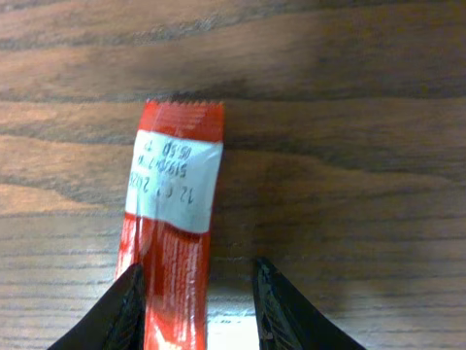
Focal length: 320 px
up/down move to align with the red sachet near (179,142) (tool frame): up: 0.043 m
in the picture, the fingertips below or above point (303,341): above
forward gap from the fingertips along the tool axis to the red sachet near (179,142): 0.010 m
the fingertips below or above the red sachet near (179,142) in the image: below
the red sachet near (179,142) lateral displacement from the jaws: left: 0.003 m
